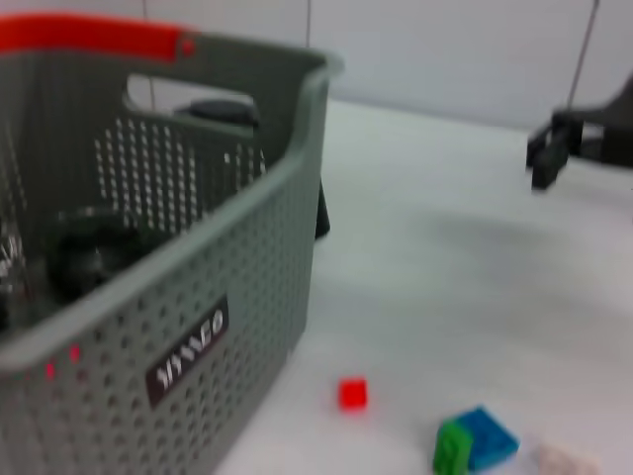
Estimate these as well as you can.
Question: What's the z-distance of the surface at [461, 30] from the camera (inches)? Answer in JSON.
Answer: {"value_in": 32.5}

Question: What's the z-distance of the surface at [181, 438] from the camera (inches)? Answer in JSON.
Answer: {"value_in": 10.5}

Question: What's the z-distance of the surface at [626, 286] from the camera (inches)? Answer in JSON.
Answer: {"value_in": 19.9}

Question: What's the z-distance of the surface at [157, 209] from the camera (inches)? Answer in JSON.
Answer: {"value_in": 18.5}

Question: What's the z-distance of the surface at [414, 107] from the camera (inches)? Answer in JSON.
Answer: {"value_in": 35.5}

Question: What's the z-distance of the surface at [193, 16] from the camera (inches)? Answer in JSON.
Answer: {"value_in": 37.1}

